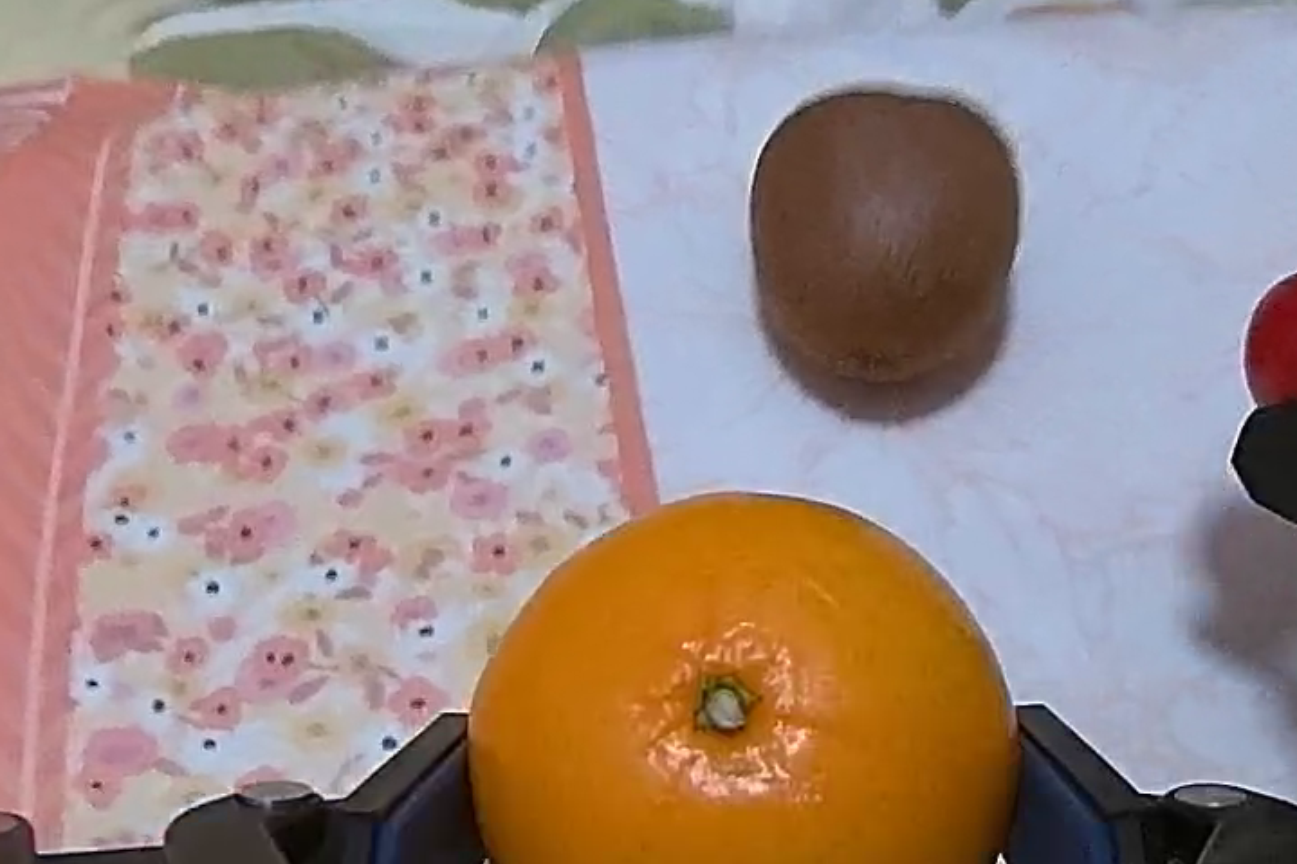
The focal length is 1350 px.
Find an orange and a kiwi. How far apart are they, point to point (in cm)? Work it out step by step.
Orange: pixel (742, 736), depth ≈ 11.9 cm
Kiwi: pixel (883, 199), depth ≈ 24.4 cm
Offset in the image plane ≈ 7.5 cm
Depth offset = 24.4 − 11.9 = 12.5 cm
Distance = √(offset in the image plane² + depth offset²) = √(7.5² + 12.5²) = 14.6 cm
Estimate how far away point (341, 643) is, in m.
0.221
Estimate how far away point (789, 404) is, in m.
0.258
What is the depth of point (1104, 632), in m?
0.230
